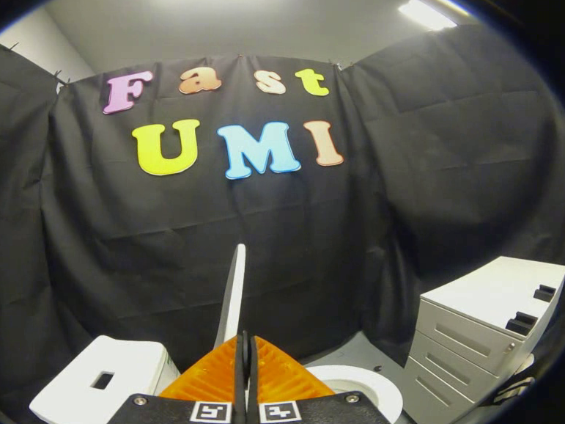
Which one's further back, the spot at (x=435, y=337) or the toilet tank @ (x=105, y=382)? That's the spot at (x=435, y=337).
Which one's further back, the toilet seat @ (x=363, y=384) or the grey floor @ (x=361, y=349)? That's the grey floor.
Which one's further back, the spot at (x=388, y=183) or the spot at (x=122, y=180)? That's the spot at (x=388, y=183).
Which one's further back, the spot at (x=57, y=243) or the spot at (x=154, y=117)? That's the spot at (x=154, y=117).
